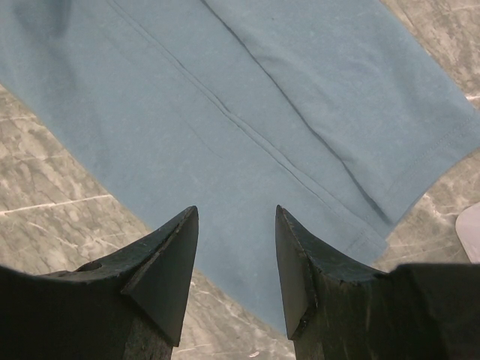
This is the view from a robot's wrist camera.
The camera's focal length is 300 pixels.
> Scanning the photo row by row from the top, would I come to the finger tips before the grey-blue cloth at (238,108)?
no
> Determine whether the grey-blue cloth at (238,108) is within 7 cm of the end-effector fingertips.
no
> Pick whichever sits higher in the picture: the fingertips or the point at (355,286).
the fingertips
